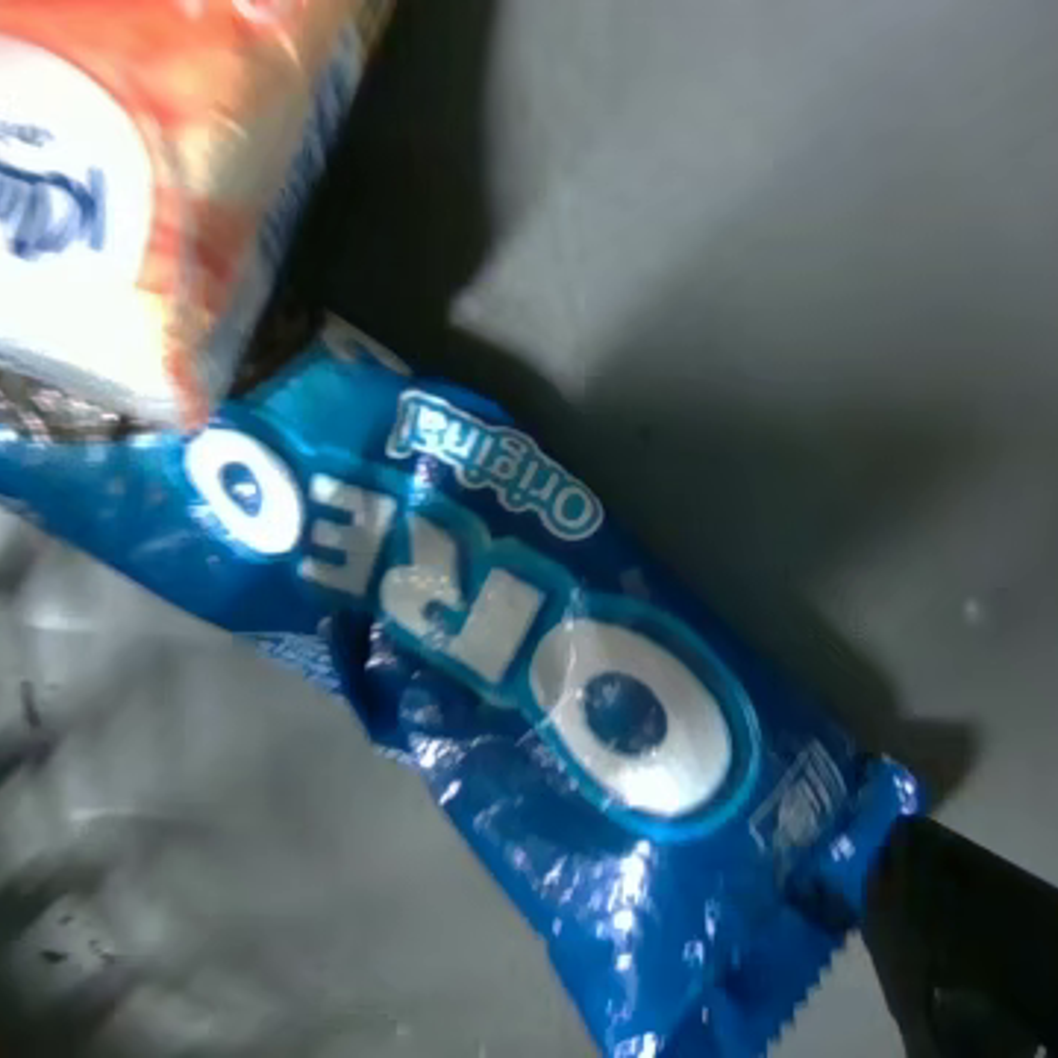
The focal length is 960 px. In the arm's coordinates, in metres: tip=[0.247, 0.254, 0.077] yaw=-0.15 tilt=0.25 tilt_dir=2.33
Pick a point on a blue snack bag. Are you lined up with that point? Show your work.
Blue snack bag: at (360, 524)
Spot straight below the gripper: (455, 691)
Offset right in the image ≈ -0.013 m
Offset up in the image ≈ 0.024 m
Image right, in the arm's axes = (cos(yaw), sin(yaw)) = (cos(-0.15), sin(-0.15)) = (0.989, -0.149)
Image up, in the arm's axes = (-sin(yaw), cos(yaw)) = (0.149, 0.989)
Move = offset right * image right + offset up * image up = -0.013 * (0.989, -0.149) + 0.024 * (0.149, 0.989) = (-0.009, 0.026) m
Goal = tip + move = (0.247, 0.254) + (-0.009, 0.026) = (0.238, 0.280) m
Length of the move = sqrt((-0.009)^2 + 0.026^2) = 0.028 m
Lined up (within 0.02 m)? 0.028 >= 0.02, so no
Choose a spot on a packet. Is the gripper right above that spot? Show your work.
Packet: at (22, 166)
Spot straight below the gripper: (455, 691)
Offset right in the image ≈ -0.038 m
Offset up in the image ≈ 0.067 m
Image right, in the arm's axes = (cos(yaw), sin(yaw)) = (cos(-0.15), sin(-0.15)) = (0.989, -0.149)
Image up, in the arm's axes = (-sin(yaw), cos(yaw)) = (0.149, 0.989)
Move = offset right * image right + offset up * image up = -0.038 * (0.989, -0.149) + 0.067 * (0.149, 0.989) = (-0.028, 0.072) m
Goal = tip + move = (0.247, 0.254) + (-0.028, 0.072) = (0.219, 0.326) m
Length of the move = sqrt((-0.028)^2 + 0.072^2) = 0.077 m
Lined up (within 0.02 m)? 0.077 >= 0.02, so no
